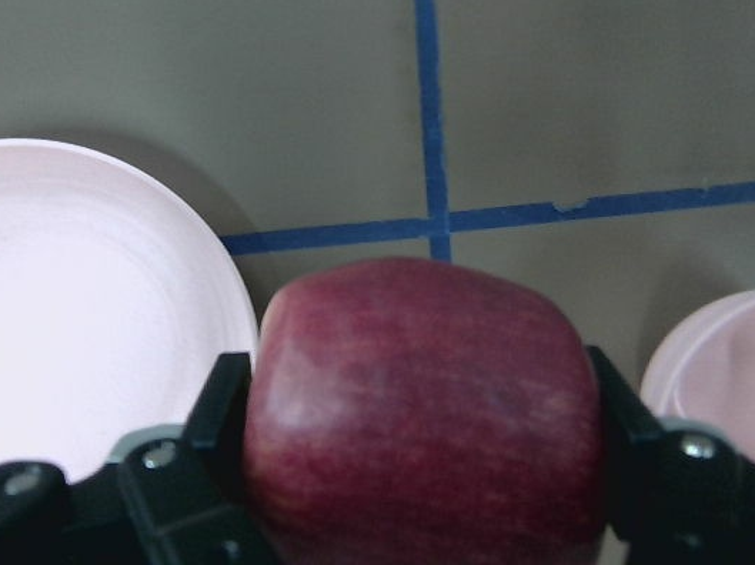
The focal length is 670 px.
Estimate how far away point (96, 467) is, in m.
0.314
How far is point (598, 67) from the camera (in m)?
0.307
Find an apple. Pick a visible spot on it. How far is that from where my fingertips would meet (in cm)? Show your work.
Where the fingertips would meet: at (406, 381), depth ≈ 15.9 cm
Apple: at (424, 415), depth ≈ 11.1 cm
Forward = object depth - fingertip depth = 11.1 - 15.9 = -4.8 cm
Right of the fingertips ≈ -0.1 cm
Down from the fingertips ≈ -0.6 cm
Straight-line distance = √(forward² + right² + down²) = √((-4.8)² + (-0.1)² + (-0.6)²) = 4.8 cm
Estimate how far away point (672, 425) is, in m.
0.114
